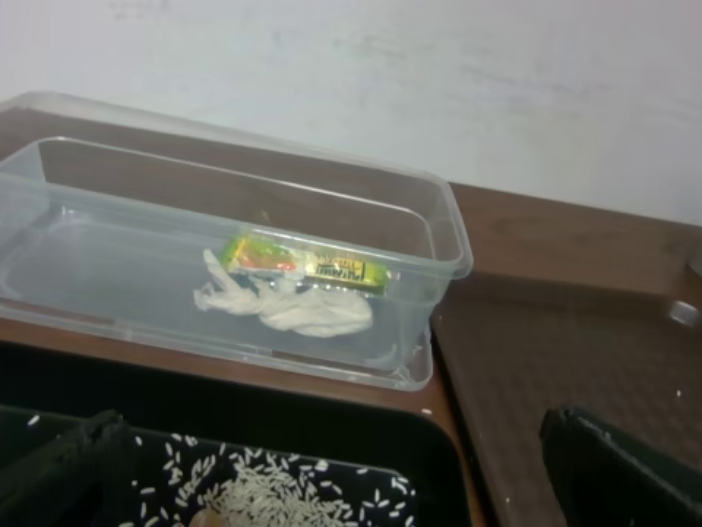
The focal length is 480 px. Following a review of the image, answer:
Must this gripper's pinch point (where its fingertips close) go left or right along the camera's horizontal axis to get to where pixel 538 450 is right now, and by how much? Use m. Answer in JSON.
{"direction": "right", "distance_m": 0.121}

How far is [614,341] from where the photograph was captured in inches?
16.20

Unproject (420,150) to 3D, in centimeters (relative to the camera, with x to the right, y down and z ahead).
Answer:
(8.6, -14.2, 60.1)

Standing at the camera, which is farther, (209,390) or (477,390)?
(477,390)

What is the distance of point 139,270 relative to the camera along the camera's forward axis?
278 millimetres

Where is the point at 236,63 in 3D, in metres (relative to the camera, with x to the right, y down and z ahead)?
(-0.130, -0.225, 0.530)

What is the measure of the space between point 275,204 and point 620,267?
1.299 ft

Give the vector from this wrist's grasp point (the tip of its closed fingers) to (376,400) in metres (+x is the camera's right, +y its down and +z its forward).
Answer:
(0.020, 0.053, 0.209)

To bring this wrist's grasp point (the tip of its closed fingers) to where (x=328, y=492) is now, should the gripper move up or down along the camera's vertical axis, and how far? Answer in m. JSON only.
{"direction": "down", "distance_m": 0.085}

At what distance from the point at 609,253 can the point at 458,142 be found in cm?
22.0

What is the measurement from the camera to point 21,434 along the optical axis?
23.3 cm

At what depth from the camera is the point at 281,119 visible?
56.7cm

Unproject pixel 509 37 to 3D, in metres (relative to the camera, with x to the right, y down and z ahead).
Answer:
(0.178, -0.254, 0.537)

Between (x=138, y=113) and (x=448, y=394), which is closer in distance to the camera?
(x=448, y=394)

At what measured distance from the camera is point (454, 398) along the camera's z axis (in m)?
0.320

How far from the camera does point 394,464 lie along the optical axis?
260mm

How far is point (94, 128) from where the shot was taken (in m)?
0.354

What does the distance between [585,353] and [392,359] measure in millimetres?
176

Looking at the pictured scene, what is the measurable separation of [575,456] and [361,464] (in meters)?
0.202

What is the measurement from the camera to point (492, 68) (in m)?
0.553

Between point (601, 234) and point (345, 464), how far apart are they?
18.98 inches

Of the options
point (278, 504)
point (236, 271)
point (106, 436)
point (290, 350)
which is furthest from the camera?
point (290, 350)

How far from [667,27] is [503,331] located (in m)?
0.427

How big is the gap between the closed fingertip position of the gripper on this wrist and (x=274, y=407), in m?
0.161

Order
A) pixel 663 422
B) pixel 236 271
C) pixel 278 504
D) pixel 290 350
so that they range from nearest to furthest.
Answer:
pixel 278 504
pixel 236 271
pixel 290 350
pixel 663 422

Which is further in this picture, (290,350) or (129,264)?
(290,350)

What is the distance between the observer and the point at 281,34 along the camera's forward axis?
51.7cm
